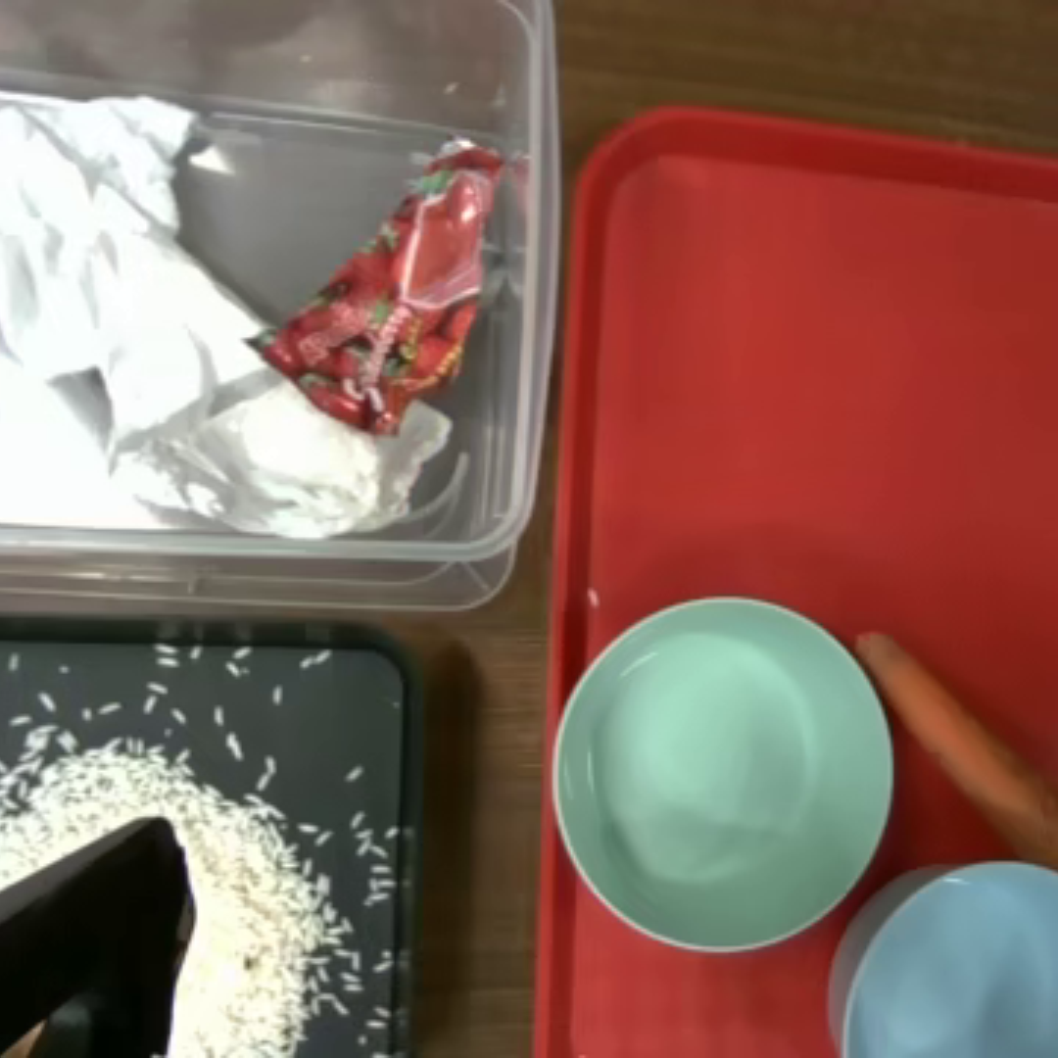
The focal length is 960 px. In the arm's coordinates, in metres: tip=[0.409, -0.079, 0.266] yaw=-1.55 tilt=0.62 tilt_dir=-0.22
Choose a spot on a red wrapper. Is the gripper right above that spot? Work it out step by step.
Red wrapper: pixel (368, 351)
Where the gripper would land: (534, 718)
Offset right in the image: about -0.063 m
Offset up in the image: about 0.128 m
Image right, in the arm's axes = (cos(yaw), sin(yaw)) = (cos(-1.55), sin(-1.55)) = (0.021, -1.000)
Image up, in the arm's axes = (-sin(yaw), cos(yaw)) = (1.000, 0.021)
Move = offset right * image right + offset up * image up = -0.063 * (0.021, -1.000) + 0.128 * (1.000, 0.021) = (0.127, 0.066) m
Target = tip + move = (0.409, -0.079) + (0.127, 0.066) = (0.536, -0.013) m
Distance to move = sqrt(0.127^2 + 0.066^2) = 0.143 m
Lined up (within 0.02 m)? 0.143 >= 0.02, so no
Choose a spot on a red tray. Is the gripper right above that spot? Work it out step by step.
Red tray: pixel (903, 407)
Where the gripper would land: (534, 718)
Offset right in the image: about 0.151 m
Offset up in the image: about 0.129 m
Image right, in the arm's axes = (cos(yaw), sin(yaw)) = (cos(-1.55), sin(-1.55)) = (0.021, -1.000)
Image up, in the arm's axes = (-sin(yaw), cos(yaw)) = (1.000, 0.021)
Move = offset right * image right + offset up * image up = 0.151 * (0.021, -1.000) + 0.129 * (1.000, 0.021) = (0.132, -0.148) m
Target = tip + move = (0.409, -0.079) + (0.132, -0.148) = (0.541, -0.227) m
Distance to move = sqrt(0.132^2 + (-0.148)^2) = 0.198 m
Lined up (within 0.02 m)? 0.198 >= 0.02, so no
